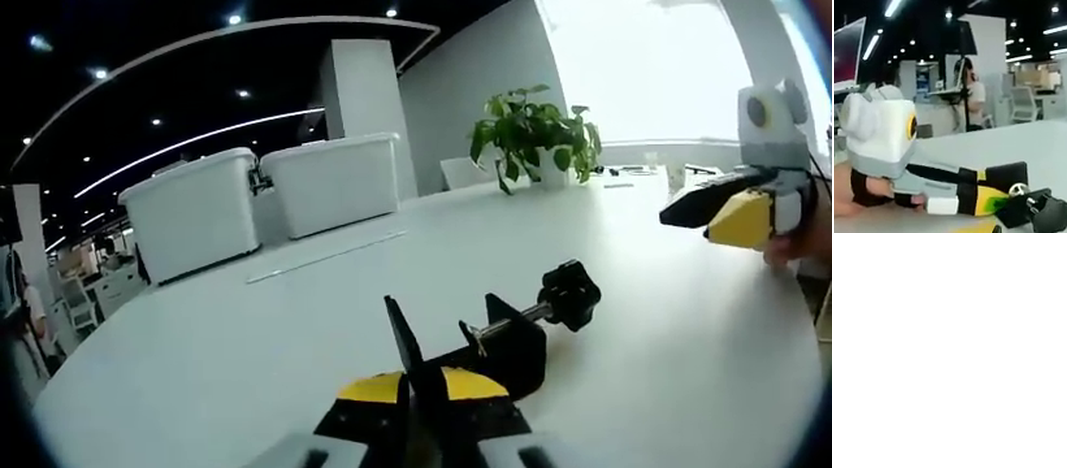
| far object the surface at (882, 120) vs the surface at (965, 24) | surface at (965, 24) |
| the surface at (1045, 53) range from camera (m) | 4.9 |
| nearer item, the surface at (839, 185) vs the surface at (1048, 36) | surface at (839, 185) |
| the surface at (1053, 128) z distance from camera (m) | 0.8 |
